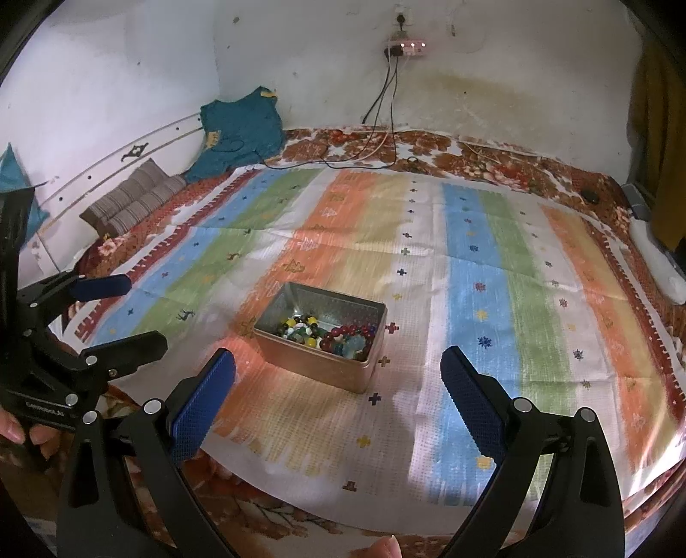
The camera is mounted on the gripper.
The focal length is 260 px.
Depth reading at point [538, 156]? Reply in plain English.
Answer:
Point [538, 156] lies at roughly 801 millimeters from the camera.
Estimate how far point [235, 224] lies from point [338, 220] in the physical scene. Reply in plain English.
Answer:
The direct distance between point [338, 220] and point [235, 224] works out to 252 millimeters.
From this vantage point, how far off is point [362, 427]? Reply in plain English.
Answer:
In camera coordinates, point [362, 427] has a depth of 256 millimeters.
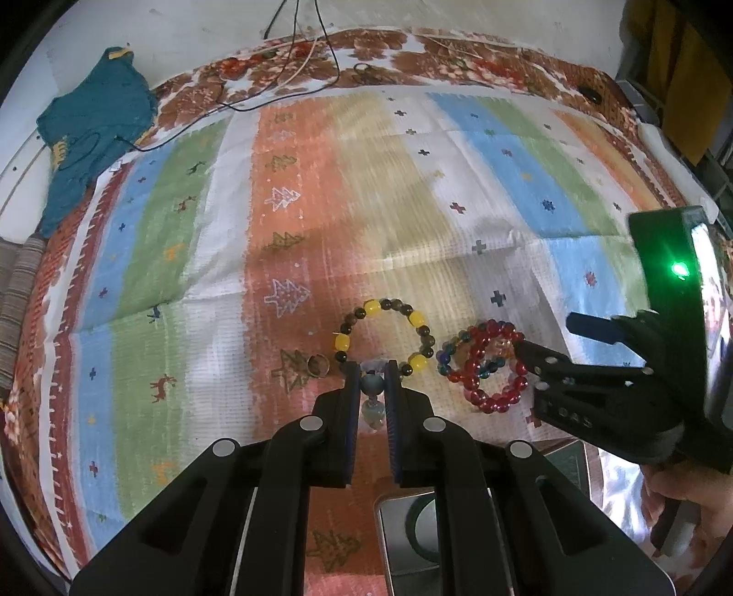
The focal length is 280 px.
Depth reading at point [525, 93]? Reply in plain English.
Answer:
Point [525, 93] lies at roughly 493 millimeters from the camera.
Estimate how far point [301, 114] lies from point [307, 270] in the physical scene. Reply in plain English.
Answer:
The direct distance between point [307, 270] and point [301, 114] works out to 317 millimeters.
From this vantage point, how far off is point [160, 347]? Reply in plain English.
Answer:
In camera coordinates, point [160, 347] has a depth of 218 millimeters.
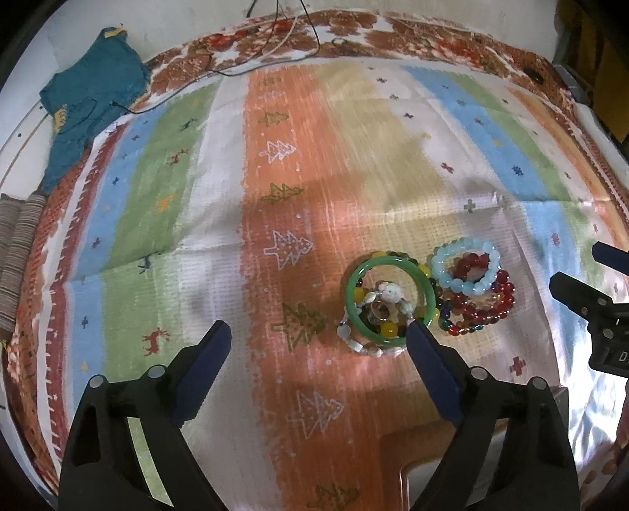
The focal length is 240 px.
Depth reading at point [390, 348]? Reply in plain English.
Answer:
Point [390, 348] lies at roughly 171 millimeters from the camera.
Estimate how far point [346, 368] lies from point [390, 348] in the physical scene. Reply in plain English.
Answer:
The direct distance between point [390, 348] and point [346, 368] works out to 37 millimeters.
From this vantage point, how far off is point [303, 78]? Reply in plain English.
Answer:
In camera coordinates, point [303, 78] has a depth of 339 millimeters.
